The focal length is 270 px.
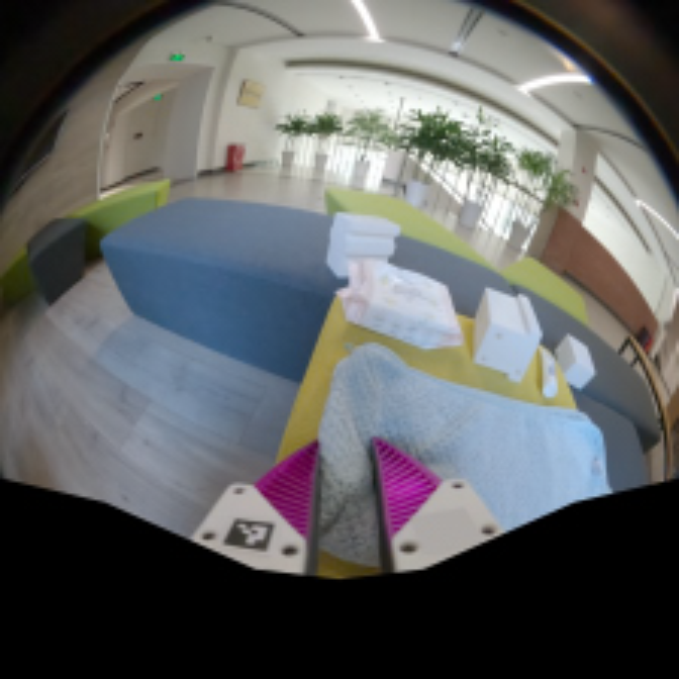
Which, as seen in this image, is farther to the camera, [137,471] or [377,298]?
[137,471]

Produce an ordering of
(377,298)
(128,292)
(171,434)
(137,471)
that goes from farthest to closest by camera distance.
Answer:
(128,292)
(171,434)
(137,471)
(377,298)

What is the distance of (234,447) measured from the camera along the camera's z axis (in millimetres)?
567

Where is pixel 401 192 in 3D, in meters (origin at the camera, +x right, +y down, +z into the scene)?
(1.111, -2.638, 4.173)

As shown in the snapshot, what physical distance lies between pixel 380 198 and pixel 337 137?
5.130m

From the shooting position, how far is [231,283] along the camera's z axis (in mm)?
519

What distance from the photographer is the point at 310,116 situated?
14.607 feet

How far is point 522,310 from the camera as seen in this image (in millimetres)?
290

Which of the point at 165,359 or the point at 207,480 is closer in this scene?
the point at 207,480

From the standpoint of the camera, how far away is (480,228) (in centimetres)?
364.3

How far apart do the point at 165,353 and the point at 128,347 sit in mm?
167

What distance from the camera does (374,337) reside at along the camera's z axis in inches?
12.02

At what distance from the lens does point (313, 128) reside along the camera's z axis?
15.058 ft

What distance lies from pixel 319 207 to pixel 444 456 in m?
2.788

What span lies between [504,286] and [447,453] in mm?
714

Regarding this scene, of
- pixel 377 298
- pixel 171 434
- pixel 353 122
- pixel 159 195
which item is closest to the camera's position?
pixel 377 298

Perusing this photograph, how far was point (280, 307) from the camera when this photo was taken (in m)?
0.533

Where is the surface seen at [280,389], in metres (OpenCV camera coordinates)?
(-0.168, 0.142, 0.726)

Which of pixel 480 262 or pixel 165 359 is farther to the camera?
pixel 480 262

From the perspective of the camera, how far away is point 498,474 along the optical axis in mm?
168

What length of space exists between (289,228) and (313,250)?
14.6 centimetres

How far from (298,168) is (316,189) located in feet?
8.511

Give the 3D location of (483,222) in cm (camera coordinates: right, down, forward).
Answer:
(257.0, -208.0, 391.2)
